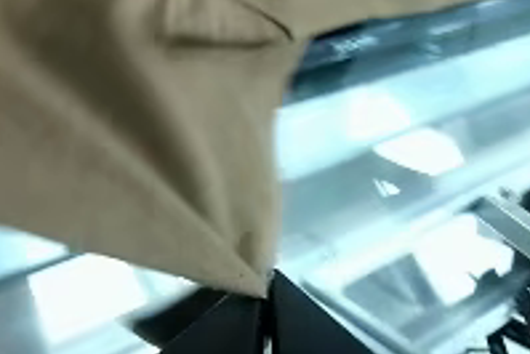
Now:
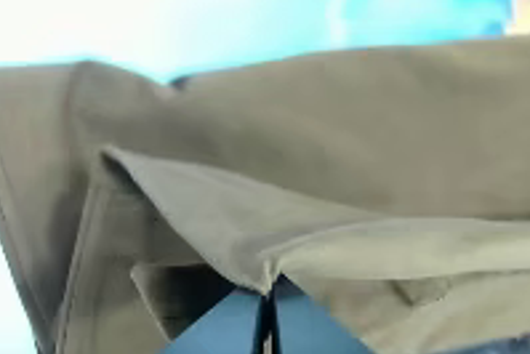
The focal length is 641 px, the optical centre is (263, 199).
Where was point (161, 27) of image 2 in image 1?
out of view
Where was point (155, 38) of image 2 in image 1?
out of view
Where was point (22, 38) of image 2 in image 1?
out of view
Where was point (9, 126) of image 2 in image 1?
out of view
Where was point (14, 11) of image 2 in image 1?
out of view
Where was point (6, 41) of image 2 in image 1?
out of view
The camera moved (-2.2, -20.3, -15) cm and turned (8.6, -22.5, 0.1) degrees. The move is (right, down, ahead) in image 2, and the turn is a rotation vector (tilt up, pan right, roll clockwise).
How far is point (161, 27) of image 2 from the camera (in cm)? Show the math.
Same point in image 1: out of view, so can't triangulate
Depth ≈ 30.0 cm
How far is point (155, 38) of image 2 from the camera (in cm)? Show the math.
Same point in image 1: out of view, so can't triangulate
Depth ≈ 30.1 cm
